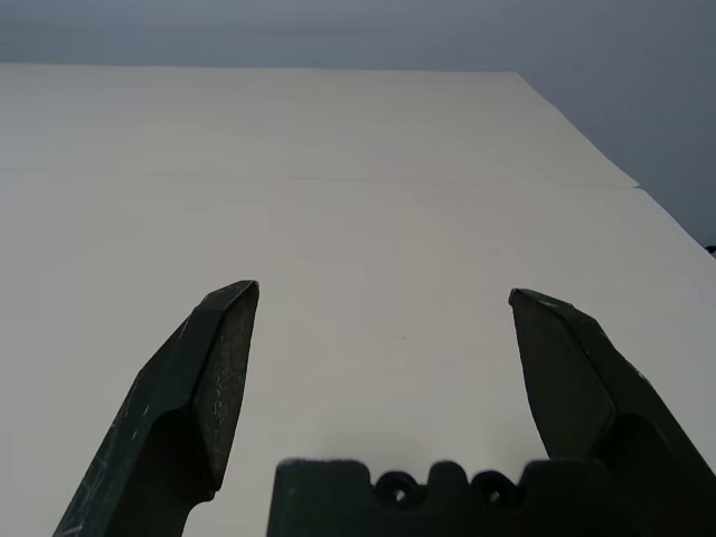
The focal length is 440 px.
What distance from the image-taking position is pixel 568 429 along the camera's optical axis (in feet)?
0.295

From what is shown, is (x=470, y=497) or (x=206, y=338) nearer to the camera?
(x=470, y=497)

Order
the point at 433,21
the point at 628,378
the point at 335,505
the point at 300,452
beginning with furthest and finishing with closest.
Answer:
1. the point at 433,21
2. the point at 300,452
3. the point at 628,378
4. the point at 335,505

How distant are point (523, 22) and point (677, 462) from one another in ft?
2.629

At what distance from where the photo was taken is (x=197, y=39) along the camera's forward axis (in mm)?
700

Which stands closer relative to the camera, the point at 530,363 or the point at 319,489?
the point at 319,489

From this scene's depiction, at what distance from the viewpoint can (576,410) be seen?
0.088m

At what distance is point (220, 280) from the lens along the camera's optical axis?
296 millimetres

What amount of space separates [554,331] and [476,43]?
2.439 feet

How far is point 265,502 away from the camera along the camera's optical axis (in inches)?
6.92

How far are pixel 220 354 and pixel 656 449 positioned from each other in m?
0.079

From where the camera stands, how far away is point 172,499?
0.240ft

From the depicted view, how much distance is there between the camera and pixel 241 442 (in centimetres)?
19.9

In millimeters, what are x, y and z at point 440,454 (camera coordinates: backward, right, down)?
(-190, 38, 81)

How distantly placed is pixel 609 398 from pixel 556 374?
19 millimetres

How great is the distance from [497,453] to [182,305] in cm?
19.8

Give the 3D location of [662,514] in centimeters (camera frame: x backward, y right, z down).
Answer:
(-6.7, 4.8, 3.8)

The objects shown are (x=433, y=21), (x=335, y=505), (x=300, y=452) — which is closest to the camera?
(x=335, y=505)

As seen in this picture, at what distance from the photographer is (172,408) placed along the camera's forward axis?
71mm

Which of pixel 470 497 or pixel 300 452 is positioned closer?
pixel 470 497

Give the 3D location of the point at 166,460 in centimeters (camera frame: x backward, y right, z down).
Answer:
(-7.1, -3.0, 3.1)

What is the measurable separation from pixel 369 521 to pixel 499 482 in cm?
2.0

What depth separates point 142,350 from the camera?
24.6 centimetres
